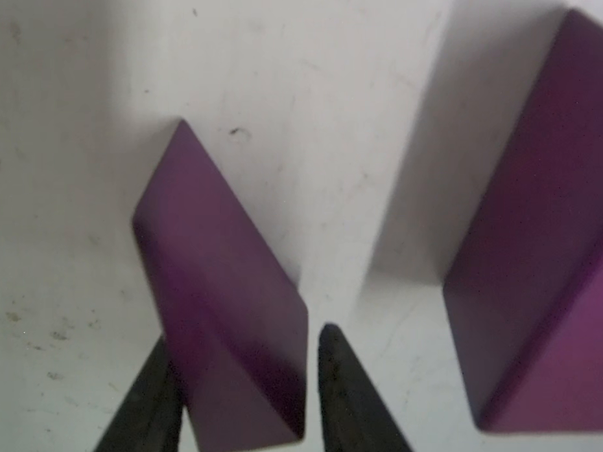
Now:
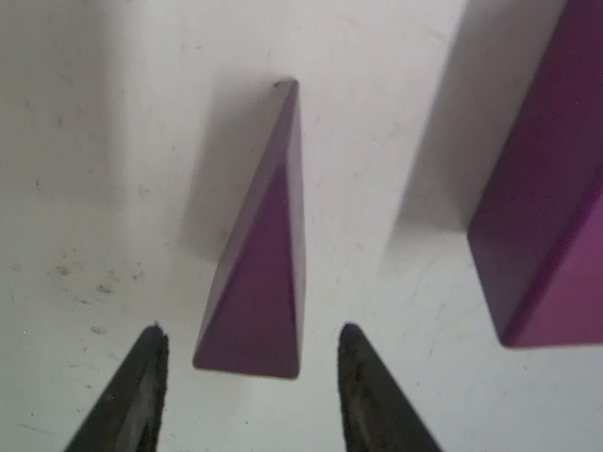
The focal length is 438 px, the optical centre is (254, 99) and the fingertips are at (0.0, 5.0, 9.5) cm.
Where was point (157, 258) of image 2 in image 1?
[112, 306]
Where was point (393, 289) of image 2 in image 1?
[366, 340]
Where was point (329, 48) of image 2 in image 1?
[290, 94]
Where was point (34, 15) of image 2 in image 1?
out of view
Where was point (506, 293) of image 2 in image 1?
[482, 371]
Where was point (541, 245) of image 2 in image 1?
[521, 328]
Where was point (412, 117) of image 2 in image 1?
[382, 168]
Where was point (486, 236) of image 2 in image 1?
[462, 296]
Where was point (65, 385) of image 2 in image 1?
[24, 429]
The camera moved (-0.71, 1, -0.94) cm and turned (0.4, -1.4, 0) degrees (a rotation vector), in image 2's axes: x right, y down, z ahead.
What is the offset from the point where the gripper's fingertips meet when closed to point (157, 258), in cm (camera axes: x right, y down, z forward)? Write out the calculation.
Match in image 1: (112, 306)
Lens distortion: small
Without the rotation = (112, 306) rotated by (-0.4, 1.4, 0) degrees = (123, 308)
Disparity in y = 308 - 258 = 50 px
Pixels from centre = 308 - 99 = 209 px
Depth = (focal length * move down - pixels from centre * move ahead) / disparity = (438 * 1 - 209 * (-0.94)) / 50 = (438 - (-196.46)) / 50 = 634.46 / 50 = 12.7 cm
Right of the camera ≈ -2.8 cm
Down from the camera ≈ 4.3 cm
From the fingertips = (right, down, depth) - fingertips = (-2.8, 4.3, 12.7) - (0.0, 5.0, 9.5) = (-2.8, -0.7, 3.2) cm
Would closing now pinch that exact spot? no
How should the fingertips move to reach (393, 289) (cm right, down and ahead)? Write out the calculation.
Match in image 1: (366, 340)
Lens distortion: small
Without the rotation = (366, 340) rotated by (-0.4, 1.4, 0) degrees = (378, 346)
Disparity in y = 346 - 289 = 57 px
Pixels from centre = 346 - 99 = 247 px
Depth = (focal length * move down - pixels from centre * move ahead) / disparity = (438 * 1 - 247 * (-0.94)) / 57 = (438 - (-232.18)) / 57 = 670.18 / 57 = 11.8 cm
Right of the camera ≈ 3.8 cm
Down from the camera ≈ 4.8 cm
From the fingertips = (right, down, depth) - fingertips = (3.8, 4.8, 11.8) - (0.0, 5.0, 9.5) = (3.8, -0.2, 2.3) cm
Would closing now pinch that exact spot? no
